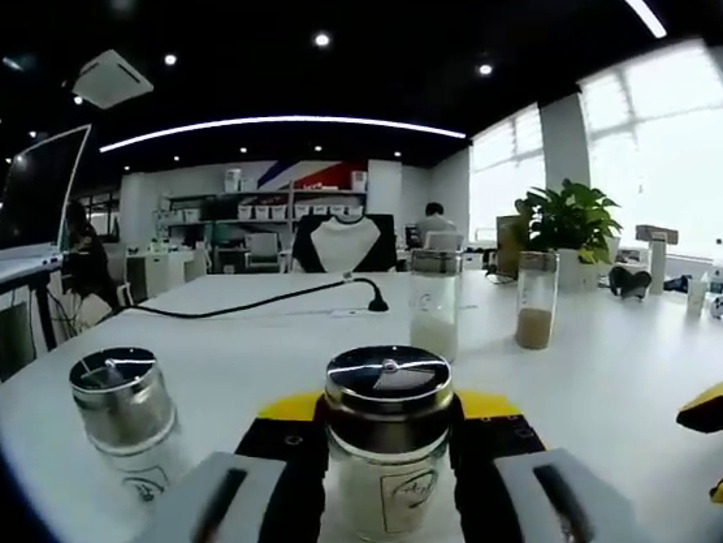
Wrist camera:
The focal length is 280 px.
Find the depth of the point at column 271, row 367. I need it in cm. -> Maybe 26.6 cm.
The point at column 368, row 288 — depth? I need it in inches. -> The camera is 28.9 in from the point at column 368, row 288.
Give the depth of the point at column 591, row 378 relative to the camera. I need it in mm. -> That's 192 mm.
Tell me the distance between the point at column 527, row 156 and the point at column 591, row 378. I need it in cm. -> Roughly 339.9 cm in a straight line.
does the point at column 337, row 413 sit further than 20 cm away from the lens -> Nope.
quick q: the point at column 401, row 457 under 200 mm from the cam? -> Yep.
